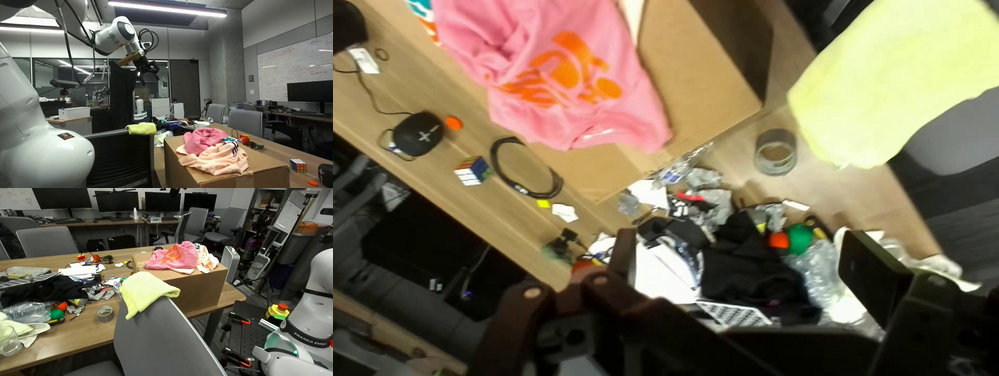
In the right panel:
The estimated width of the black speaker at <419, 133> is 12.0 centimeters.
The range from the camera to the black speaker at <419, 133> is 96.9 centimeters.
